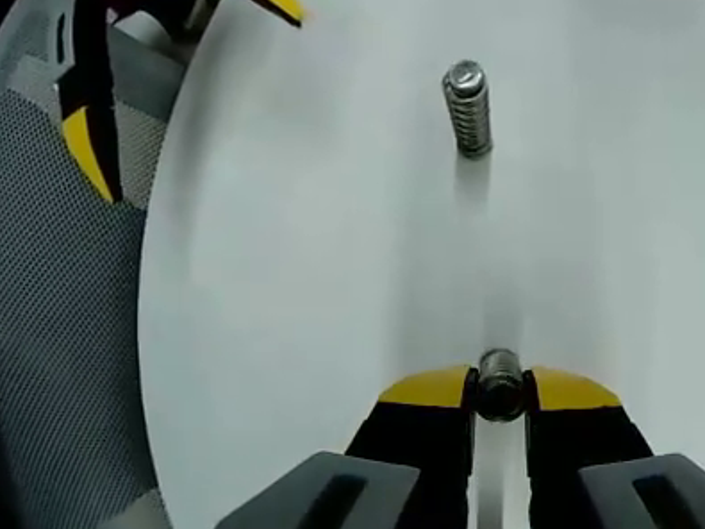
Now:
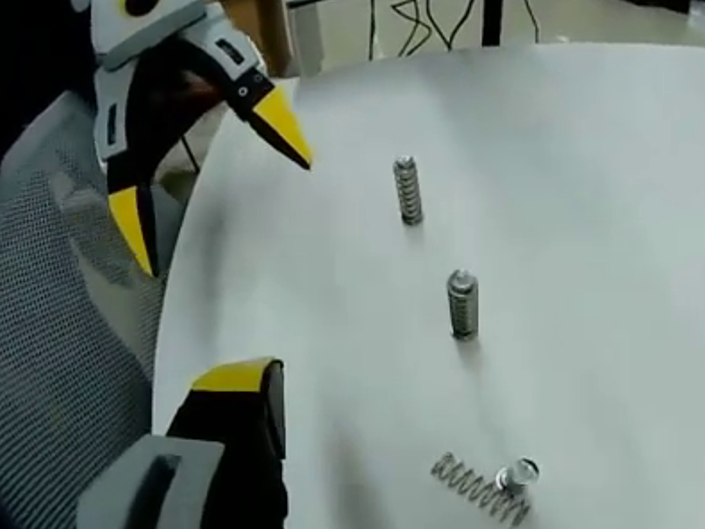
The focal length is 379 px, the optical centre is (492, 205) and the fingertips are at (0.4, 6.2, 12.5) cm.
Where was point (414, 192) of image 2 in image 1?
[480, 121]
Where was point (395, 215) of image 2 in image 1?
[446, 139]
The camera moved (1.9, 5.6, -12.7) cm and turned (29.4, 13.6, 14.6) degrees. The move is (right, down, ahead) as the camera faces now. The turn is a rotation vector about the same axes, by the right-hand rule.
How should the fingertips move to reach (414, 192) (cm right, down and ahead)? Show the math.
Same point in image 1: (480, 121)
Lens distortion: small
Corrected for the turn = (480, 121) rotated by (-29.4, -13.6, -14.6) degrees = (389, 338)
Shift in y = 338 − 192 = 146 px
Pixels from centre = 338 − 205 = 133 px
Depth = (focal length × move down − pixels from centre × move ahead) / shift = (379 × 5.6 − 133 × (-12.7)) / 146 = (2122.4 − (-1689.1)) / 146 = 3811.5 / 146 = 26.1 cm
Right of the camera = (x − centre x) × depth / focal length = (414 − 492) × 26.1 / 379 = -5.4 cm
Down from the camera = (y − centre y) × depth / focal length = (192 − 205) × 26.1 / 379 = -0.9 cm
Offset = (right, down, depth) − fingertips = (-5.4, -0.9, 26.1) − (0.4, 6.2, 12.5) = (-5.8, -7.1, 13.6) cm
Is that point where the fingertips would close? no
